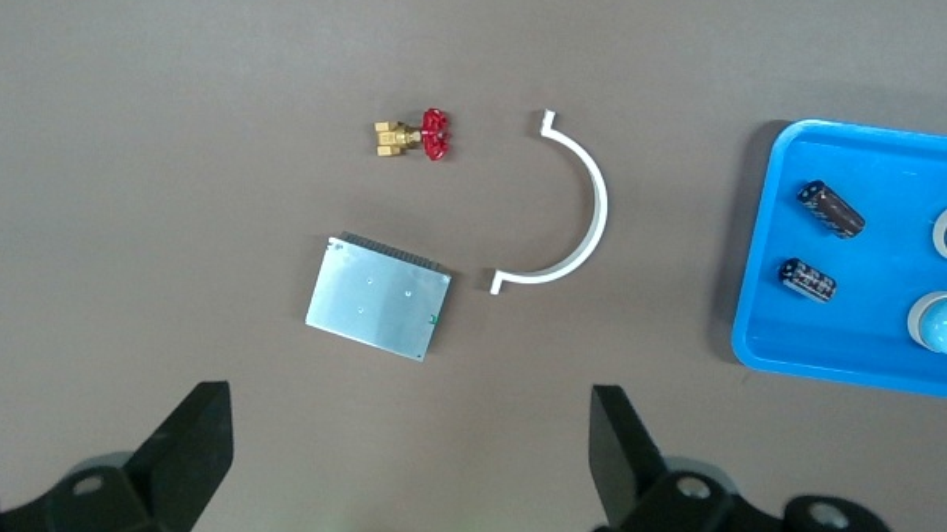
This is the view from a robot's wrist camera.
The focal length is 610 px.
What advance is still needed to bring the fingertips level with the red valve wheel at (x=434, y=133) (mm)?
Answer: 443 mm
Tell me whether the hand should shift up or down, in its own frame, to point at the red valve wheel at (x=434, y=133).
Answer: up
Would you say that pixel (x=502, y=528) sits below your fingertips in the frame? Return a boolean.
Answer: true
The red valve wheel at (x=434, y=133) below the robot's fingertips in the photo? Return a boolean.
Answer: false
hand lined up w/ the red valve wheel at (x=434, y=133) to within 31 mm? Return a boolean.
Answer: false
